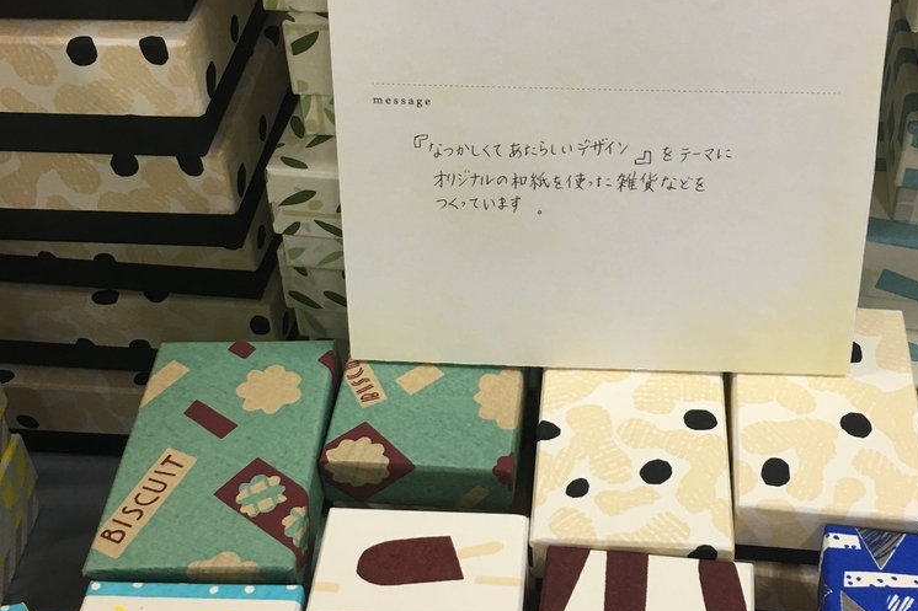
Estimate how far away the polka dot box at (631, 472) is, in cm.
45.5
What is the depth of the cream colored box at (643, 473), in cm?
45.5
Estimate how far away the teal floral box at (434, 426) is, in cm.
48.0
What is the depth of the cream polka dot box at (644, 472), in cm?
45.5
